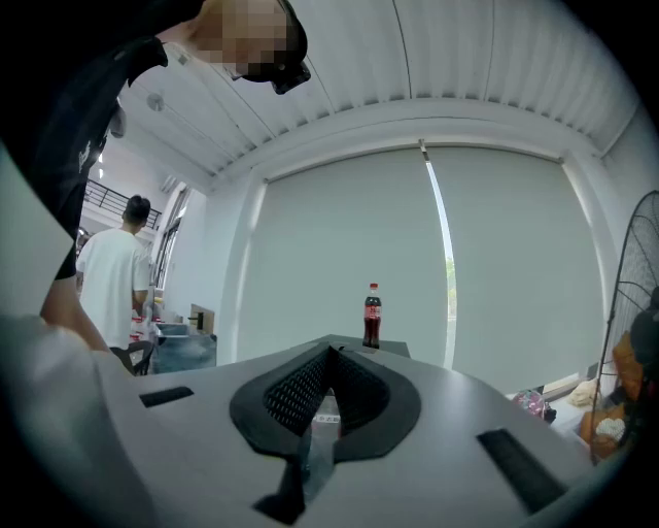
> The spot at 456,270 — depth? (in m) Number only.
0.800
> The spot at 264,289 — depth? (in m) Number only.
1.298
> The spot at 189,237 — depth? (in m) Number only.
1.885
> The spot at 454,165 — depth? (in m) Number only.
0.928
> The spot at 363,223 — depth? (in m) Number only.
1.100
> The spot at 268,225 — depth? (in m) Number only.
1.474
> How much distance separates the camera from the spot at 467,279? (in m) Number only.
0.760
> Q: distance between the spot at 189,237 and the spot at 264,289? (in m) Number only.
1.806
